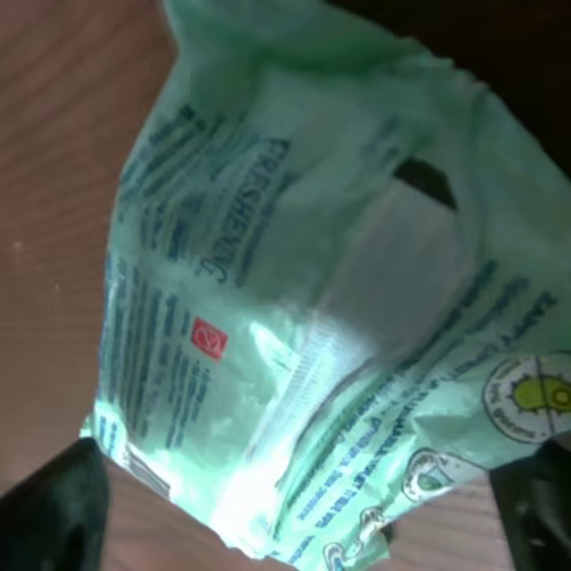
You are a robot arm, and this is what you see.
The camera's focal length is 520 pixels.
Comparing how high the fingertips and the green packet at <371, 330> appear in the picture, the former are lower.
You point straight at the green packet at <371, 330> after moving 11 mm right and 37 mm up.
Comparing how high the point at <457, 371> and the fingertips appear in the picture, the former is higher.
